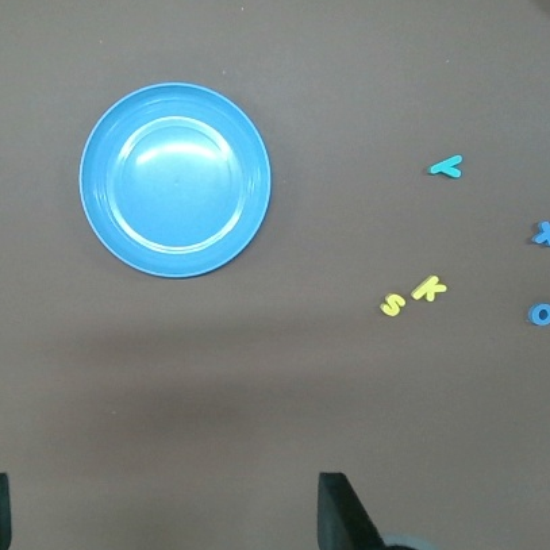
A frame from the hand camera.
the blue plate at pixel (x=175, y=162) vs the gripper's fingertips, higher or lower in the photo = Higher.
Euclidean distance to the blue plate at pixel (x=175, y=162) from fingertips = 43.7 centimetres.
